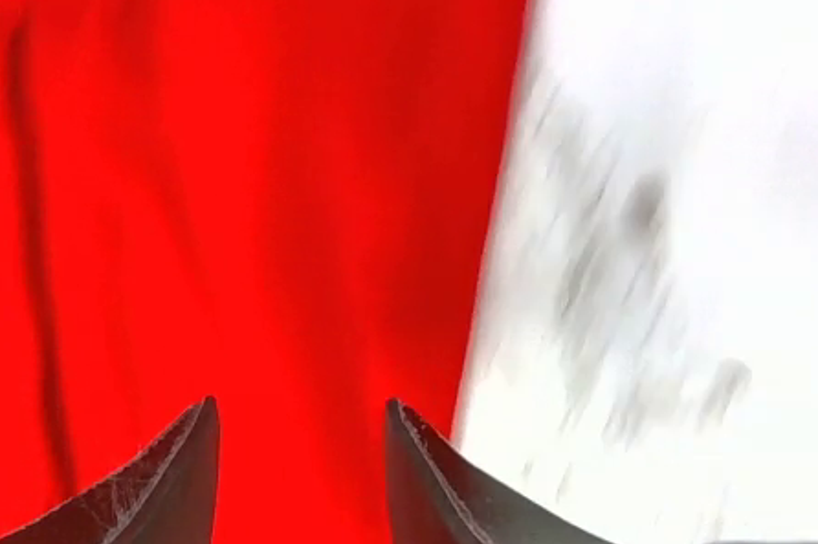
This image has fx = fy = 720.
Forward gap along the gripper's axis between gripper tips and the red cloth at pixel column 184, row 156?
A. 86 mm
B. 267 mm
C. 152 mm
D. 49 mm
A. 86 mm
The gripper needs to line up with the red cloth at pixel column 184, row 156; what side-to-side move does that take?
A. left by 32 mm
B. right by 32 mm
A. left by 32 mm
